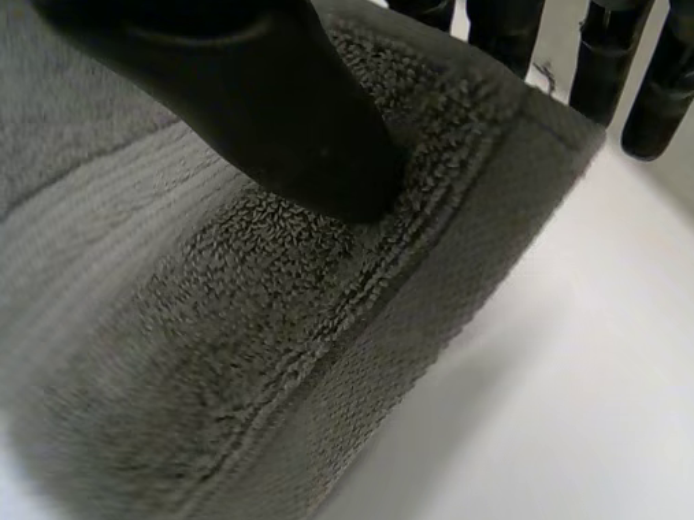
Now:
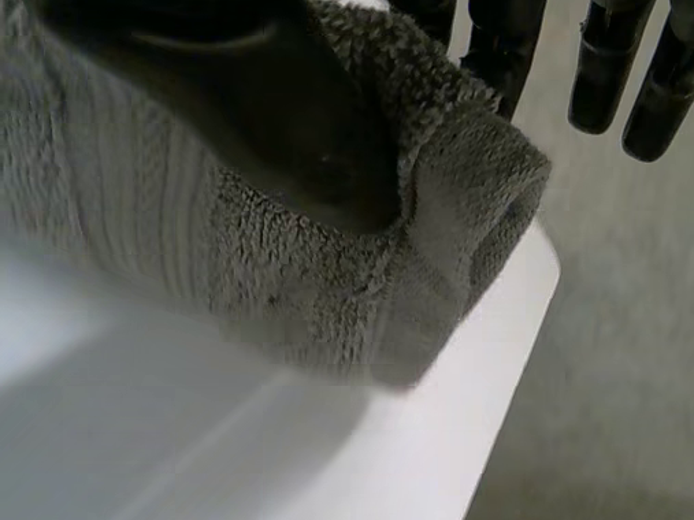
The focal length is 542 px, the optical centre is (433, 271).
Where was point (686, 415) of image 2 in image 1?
out of view
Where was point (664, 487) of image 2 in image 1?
out of view
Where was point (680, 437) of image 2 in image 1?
out of view
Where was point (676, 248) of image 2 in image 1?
out of view
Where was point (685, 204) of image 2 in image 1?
out of view
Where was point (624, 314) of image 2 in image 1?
out of view
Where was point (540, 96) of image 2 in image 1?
out of view
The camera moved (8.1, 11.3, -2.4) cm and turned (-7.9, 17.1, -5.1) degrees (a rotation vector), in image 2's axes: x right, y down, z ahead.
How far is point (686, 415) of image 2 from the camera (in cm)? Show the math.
Match in image 1: out of view, so can't triangulate
Depth ≈ 68.9 cm
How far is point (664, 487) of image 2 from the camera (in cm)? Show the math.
Match in image 1: out of view, so can't triangulate
Depth ≈ 74.2 cm
